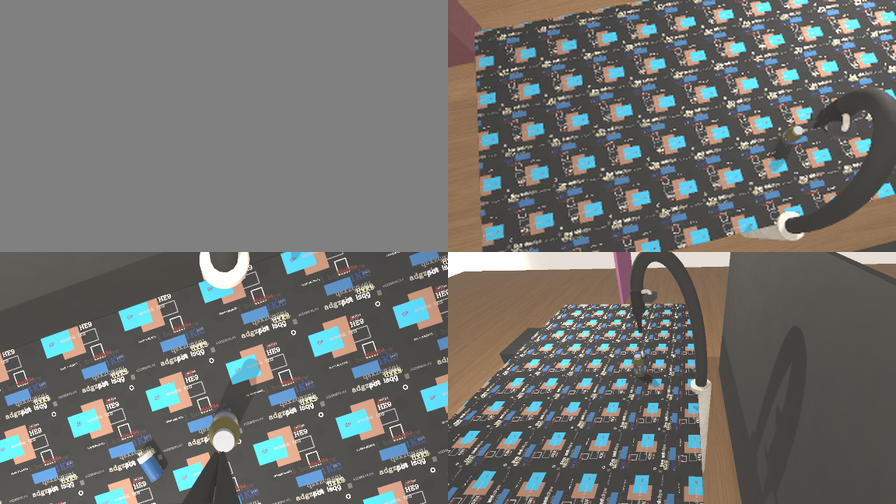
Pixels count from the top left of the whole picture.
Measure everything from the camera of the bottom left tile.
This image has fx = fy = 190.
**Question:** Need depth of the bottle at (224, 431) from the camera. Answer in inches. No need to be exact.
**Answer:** It's roughly 10 in from the lens.

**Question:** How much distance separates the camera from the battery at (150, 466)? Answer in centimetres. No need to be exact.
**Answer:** 35 cm, roughly.

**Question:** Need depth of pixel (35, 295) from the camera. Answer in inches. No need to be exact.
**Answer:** That's 24 in.

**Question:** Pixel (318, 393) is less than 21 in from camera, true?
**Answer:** Yes

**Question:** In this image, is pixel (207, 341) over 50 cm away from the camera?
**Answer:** No

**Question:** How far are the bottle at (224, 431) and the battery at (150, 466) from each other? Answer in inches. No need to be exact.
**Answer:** It comes to 7 in.

